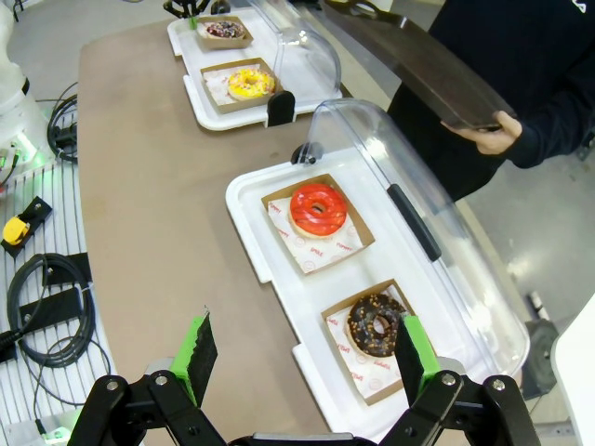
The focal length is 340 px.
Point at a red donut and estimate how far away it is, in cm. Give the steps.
Pixel: (317, 206)
Edges: (290, 210), (346, 210)
Size in pixels = 346 − 290 = 56 px
Actual size ≈ 8.7 cm
Distance from the camera = focal length × actual size / size in pixels = 340 × 8.7 / 56 = 52.8 cm
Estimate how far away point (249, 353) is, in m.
0.437
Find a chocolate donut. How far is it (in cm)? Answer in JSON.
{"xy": [381, 308], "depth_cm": 45.5}
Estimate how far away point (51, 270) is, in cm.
55.1
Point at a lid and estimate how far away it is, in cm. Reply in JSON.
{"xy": [348, 124], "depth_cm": 41.0}
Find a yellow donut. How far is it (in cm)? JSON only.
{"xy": [248, 83], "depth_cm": 64.2}
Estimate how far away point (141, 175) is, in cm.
53.9
